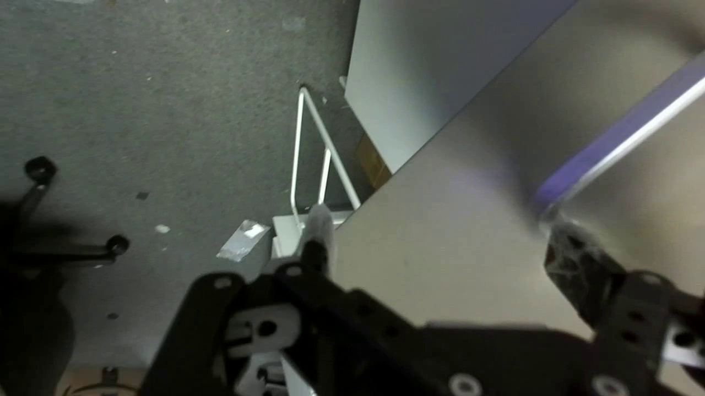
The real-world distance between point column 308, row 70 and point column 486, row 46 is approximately 734 millimeters.
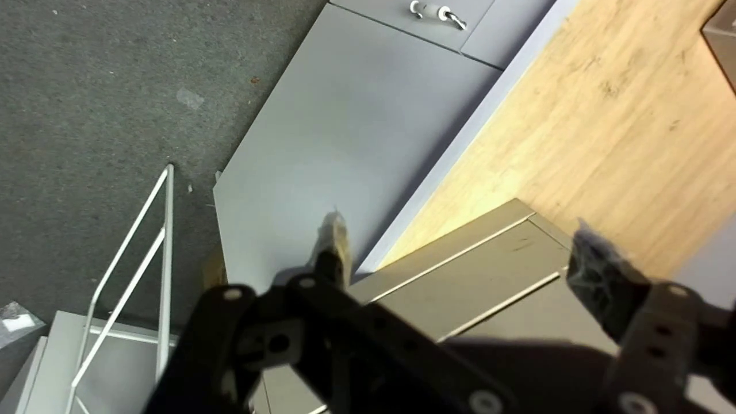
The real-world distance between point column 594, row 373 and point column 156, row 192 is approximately 1288 millimeters.
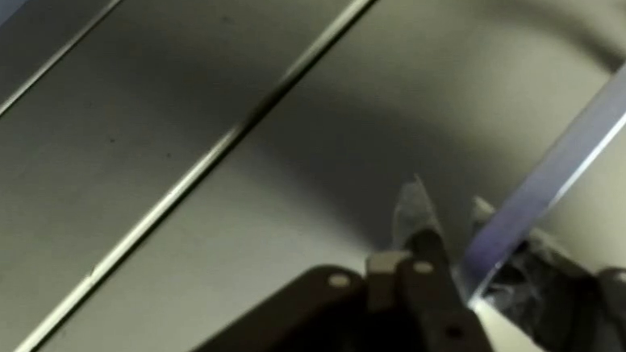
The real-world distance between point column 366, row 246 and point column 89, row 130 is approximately 116 millimeters.
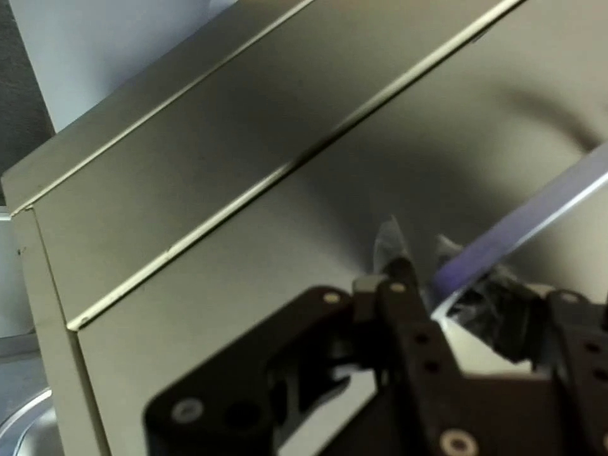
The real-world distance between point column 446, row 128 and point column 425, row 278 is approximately 70 millimeters.
